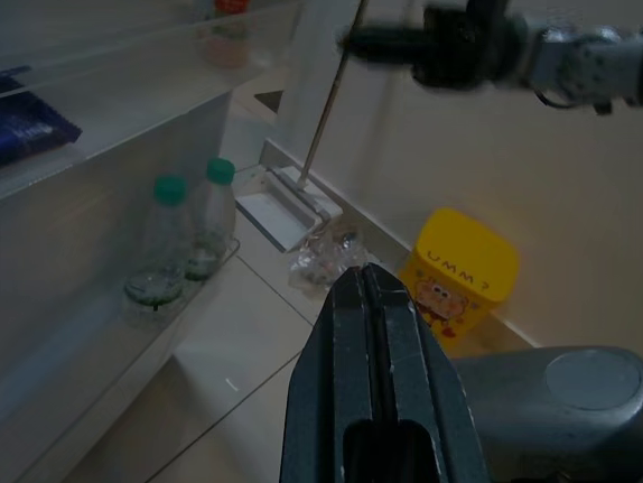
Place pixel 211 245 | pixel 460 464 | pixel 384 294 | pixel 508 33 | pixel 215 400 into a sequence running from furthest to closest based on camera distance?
pixel 215 400
pixel 211 245
pixel 508 33
pixel 384 294
pixel 460 464

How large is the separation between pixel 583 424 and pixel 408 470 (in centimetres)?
20.6

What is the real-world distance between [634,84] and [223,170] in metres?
0.342

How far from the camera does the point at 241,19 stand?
289 mm

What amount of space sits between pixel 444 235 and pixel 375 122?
28.0cm

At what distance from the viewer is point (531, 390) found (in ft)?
0.813

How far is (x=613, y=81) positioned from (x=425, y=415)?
14.73 inches

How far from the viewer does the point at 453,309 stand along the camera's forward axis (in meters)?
0.879

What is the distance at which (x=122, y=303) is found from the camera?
1.457 ft

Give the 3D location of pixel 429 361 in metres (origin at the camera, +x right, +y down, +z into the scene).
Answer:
(0.017, 0.019, 0.073)

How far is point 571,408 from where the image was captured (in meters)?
0.230

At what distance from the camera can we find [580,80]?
0.346 m

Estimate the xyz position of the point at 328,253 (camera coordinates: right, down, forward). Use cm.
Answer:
(1.6, 2.6, 97.3)

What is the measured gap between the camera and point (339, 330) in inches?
3.05

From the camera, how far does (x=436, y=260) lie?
0.861 metres

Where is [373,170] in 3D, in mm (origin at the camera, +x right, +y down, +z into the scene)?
(115, -156, 1001)

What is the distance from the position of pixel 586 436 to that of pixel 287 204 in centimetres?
84.4

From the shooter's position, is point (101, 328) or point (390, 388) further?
point (101, 328)

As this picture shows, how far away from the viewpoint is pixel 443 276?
0.855 meters

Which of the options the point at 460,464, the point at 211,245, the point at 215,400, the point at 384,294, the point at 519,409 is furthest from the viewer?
the point at 215,400

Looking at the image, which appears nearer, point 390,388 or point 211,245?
point 390,388

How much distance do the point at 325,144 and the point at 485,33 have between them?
2.348ft
